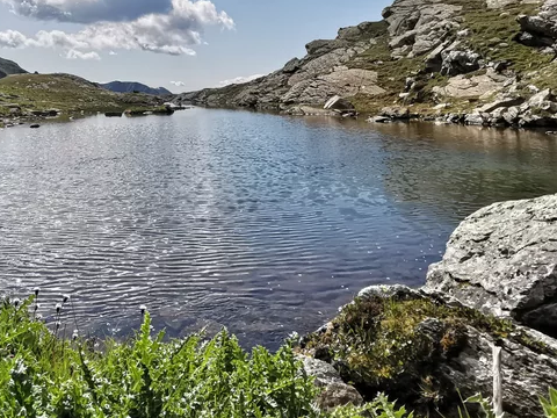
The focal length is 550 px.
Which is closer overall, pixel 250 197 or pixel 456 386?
pixel 456 386

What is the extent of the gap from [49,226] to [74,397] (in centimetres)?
2311

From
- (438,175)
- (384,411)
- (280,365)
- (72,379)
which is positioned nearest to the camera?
(384,411)

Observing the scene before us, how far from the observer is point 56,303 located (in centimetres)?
1717

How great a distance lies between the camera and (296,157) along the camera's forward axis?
53829 mm

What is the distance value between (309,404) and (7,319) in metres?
5.42

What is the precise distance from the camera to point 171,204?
31878 mm

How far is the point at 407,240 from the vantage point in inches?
962

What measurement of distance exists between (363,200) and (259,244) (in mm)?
10673

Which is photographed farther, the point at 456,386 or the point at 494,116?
the point at 494,116

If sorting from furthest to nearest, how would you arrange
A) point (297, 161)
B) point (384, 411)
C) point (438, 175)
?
point (297, 161)
point (438, 175)
point (384, 411)

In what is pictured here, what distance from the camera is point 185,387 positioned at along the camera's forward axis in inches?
261

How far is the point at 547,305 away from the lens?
1351 cm

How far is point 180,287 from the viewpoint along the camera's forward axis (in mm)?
18757

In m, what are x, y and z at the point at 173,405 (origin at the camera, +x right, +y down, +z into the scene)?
(-1.13, 1.96, 5.87)

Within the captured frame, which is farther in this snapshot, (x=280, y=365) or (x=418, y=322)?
(x=418, y=322)

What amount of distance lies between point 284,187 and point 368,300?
84.4ft

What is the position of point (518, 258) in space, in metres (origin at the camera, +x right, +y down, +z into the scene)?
(5.41, 1.01, 14.52)

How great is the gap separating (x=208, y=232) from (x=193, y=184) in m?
14.1

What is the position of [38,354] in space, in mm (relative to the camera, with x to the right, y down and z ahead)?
(-4265, 2528, 9602)

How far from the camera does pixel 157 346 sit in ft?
25.6

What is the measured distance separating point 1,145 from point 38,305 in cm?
5846

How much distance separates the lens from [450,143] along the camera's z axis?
6014cm
